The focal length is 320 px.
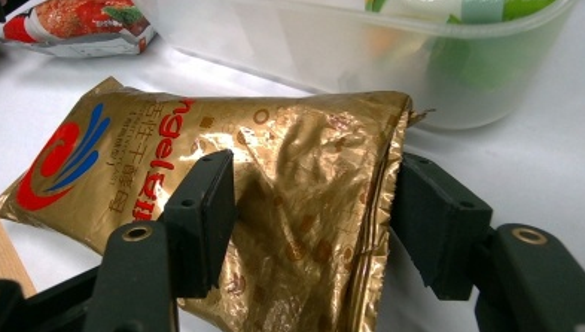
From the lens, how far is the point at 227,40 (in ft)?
0.541

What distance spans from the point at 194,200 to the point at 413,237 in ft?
0.180

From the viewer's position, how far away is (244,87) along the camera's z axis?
0.181 m

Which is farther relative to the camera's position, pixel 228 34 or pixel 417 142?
pixel 228 34

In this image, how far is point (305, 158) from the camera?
100mm

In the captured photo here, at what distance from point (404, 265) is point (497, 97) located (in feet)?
0.198

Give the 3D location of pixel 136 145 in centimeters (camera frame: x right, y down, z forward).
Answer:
(-6.3, -0.8, 12.8)

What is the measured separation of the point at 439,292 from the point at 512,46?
0.064 metres

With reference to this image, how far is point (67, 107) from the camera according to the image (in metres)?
0.225

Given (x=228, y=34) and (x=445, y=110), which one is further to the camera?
(x=228, y=34)

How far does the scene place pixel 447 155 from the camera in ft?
0.399

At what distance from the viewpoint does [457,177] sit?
11.6 centimetres

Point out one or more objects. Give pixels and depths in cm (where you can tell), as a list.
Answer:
- clear plastic container (416, 67)
- gold foil packet (192, 134): 12.0 cm

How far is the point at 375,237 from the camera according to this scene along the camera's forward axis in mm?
80

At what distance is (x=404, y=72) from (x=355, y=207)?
2.08 inches

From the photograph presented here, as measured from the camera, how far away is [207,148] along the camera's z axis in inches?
4.05

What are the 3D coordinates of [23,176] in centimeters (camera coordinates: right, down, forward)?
(-13.4, 0.5, 15.6)

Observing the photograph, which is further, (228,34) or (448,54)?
(228,34)
